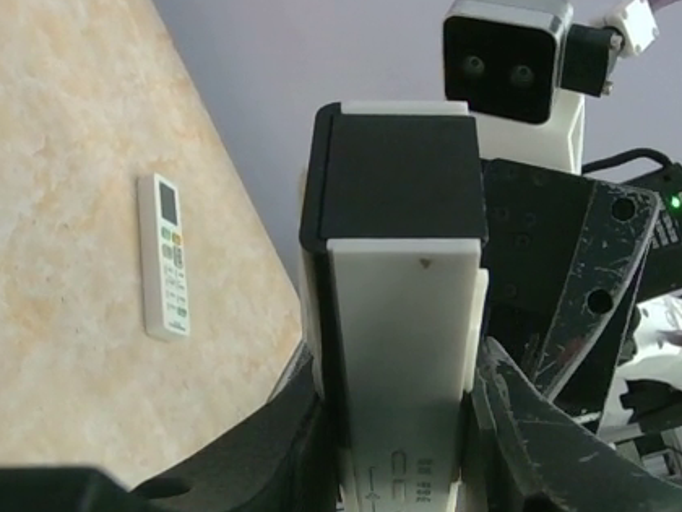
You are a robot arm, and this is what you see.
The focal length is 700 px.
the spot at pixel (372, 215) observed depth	8.8 centimeters
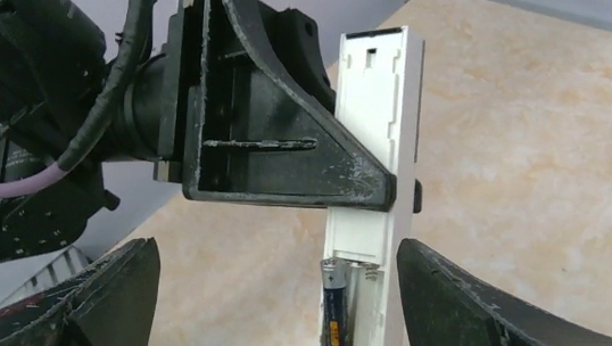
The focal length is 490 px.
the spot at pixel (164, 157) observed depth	21.3 centimeters
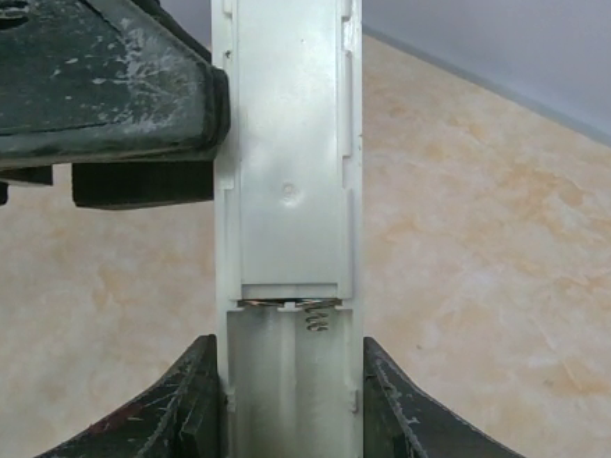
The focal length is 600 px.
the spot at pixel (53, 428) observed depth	46.2 centimeters
